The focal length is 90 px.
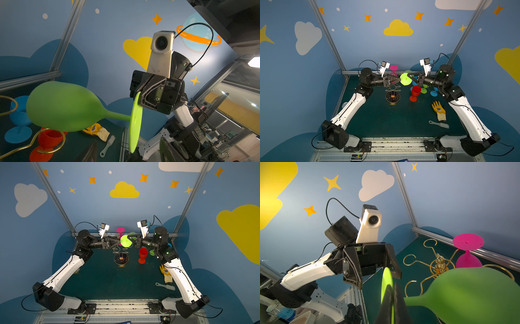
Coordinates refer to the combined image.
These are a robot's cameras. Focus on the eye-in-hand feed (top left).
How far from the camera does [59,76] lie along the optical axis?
72.4 centimetres

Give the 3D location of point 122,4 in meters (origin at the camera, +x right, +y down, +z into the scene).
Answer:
(-0.031, -0.488, 0.560)

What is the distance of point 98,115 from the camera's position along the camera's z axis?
0.462 ft

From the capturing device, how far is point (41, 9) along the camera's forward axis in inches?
16.34

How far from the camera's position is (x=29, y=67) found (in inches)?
20.66

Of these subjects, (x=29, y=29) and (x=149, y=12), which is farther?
(x=149, y=12)

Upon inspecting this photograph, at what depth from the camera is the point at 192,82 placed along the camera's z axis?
0.697 m

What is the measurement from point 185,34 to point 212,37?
0.158m

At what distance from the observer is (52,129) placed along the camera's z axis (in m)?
0.137

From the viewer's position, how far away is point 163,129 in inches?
19.32

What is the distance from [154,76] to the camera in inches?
6.80

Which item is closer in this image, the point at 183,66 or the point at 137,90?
the point at 137,90

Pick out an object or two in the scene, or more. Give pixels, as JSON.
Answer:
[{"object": "lime green wine glass", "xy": [63, 106]}]

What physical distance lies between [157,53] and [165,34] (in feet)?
0.098

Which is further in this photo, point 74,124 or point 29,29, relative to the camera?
point 29,29

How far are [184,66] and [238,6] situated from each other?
2856 millimetres

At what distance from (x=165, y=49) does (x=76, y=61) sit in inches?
27.59

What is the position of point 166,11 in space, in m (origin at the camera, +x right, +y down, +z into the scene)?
(0.236, -0.452, 0.563)
